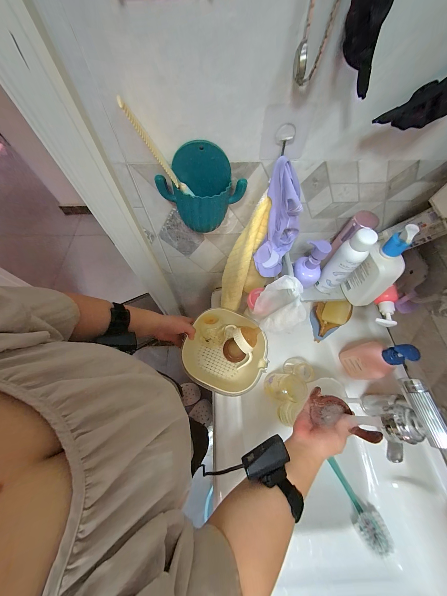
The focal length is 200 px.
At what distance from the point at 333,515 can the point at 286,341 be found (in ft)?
1.334

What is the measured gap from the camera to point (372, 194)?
14.34 inches

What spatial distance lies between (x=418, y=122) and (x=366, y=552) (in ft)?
2.464

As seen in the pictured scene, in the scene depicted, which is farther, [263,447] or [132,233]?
[132,233]

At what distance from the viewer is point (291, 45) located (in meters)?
0.206

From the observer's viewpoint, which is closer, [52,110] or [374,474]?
[52,110]

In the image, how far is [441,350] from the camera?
0.417 m

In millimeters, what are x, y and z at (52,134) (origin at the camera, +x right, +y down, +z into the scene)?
(-227, -216, 265)

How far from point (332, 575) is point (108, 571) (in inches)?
21.04

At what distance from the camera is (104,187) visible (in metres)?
0.332

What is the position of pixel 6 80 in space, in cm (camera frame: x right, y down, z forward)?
(-23.9, -23.9, 22.0)

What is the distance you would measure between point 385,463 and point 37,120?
0.911 metres

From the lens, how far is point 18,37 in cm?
18.9

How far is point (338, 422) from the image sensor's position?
36.0 centimetres

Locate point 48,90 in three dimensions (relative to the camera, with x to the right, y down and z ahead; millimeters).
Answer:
(-197, -233, 225)

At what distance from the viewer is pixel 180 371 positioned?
1.167 meters

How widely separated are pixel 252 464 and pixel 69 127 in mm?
531

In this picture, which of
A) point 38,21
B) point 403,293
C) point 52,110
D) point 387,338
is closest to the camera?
point 38,21

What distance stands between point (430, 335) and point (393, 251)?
0.793ft

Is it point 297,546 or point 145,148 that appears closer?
point 145,148

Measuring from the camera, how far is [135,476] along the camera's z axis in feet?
0.638

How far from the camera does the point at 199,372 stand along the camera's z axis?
1.705 feet

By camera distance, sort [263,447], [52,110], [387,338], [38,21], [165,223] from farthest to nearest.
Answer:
[387,338]
[165,223]
[263,447]
[52,110]
[38,21]
